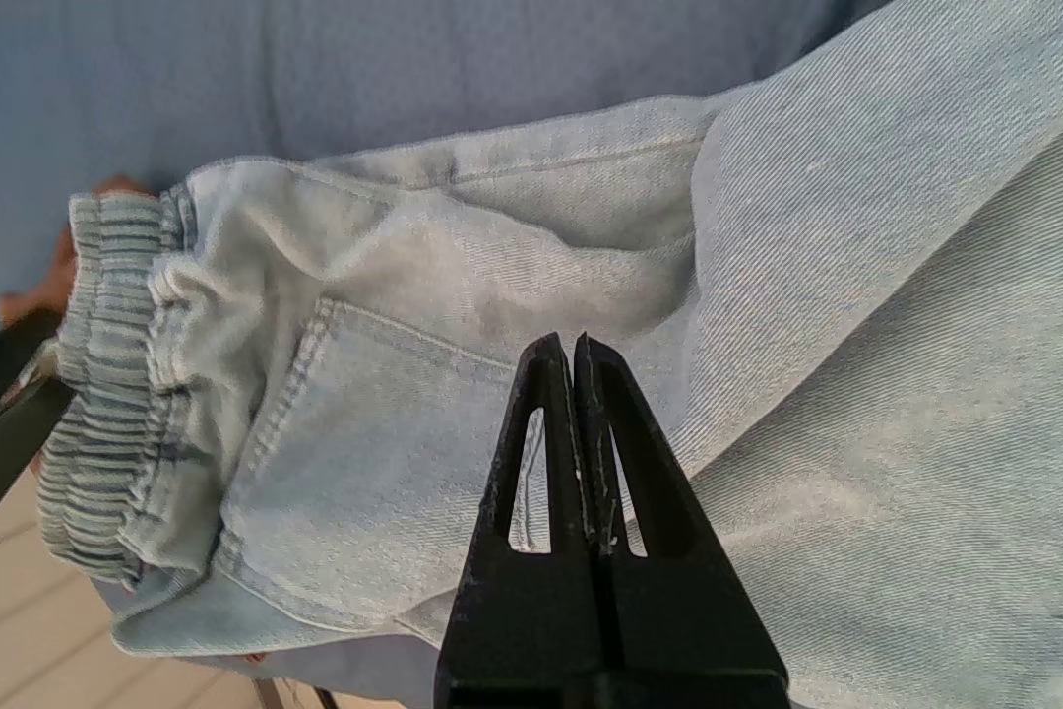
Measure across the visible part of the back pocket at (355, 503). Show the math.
True span: about 12.1 cm
Endpoints: (310, 622), (420, 333)
Span in the image = sqrt((420 - 310)^2 + (622 - 333)^2) = 309 px
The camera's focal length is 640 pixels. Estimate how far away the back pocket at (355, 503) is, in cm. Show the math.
Depth = focal length * true span / span in the image = 640 * 12.1 / 309 = 25.1 cm
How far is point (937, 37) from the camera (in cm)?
14.0
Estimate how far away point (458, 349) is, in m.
0.234
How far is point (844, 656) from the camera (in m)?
0.230
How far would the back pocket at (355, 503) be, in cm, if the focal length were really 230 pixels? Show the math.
Depth = focal length * true span / span in the image = 230 * 12.1 / 309 = 9.0 cm
